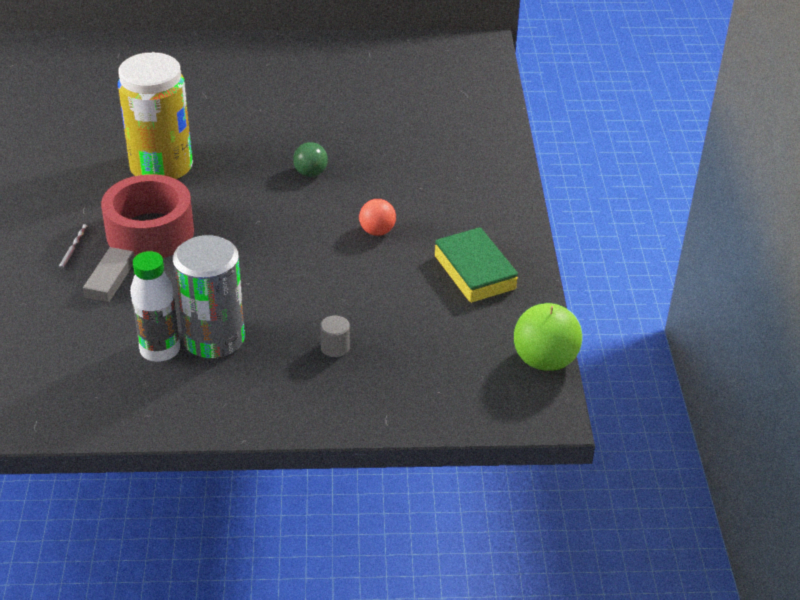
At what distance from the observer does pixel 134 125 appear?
157.4 centimetres

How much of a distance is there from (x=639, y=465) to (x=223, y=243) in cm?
101.6

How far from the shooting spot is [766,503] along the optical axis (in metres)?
1.813

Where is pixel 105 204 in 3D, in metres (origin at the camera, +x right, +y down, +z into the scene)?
(-0.340, -0.110, 1.520)

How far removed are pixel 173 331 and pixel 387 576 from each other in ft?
2.366

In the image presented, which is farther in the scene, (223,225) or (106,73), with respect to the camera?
(106,73)

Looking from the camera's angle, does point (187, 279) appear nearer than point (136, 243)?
Yes

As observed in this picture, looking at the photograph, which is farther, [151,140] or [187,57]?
[187,57]

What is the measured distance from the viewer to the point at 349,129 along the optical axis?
1.728 m

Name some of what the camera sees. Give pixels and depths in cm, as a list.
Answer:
- cylinder (335,336): 138.6 cm
- block (109,274): 147.6 cm

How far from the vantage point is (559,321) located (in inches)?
53.59

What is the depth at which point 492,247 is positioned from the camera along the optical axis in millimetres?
1513

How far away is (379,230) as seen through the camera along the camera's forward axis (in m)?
1.541

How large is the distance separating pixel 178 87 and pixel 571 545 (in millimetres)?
931

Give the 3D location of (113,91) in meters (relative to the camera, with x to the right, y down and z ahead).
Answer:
(-0.389, -0.283, 1.785)

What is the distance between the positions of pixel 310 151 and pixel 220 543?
68.8cm

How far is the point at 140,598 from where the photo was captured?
75.58 inches

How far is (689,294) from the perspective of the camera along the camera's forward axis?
220.2 centimetres
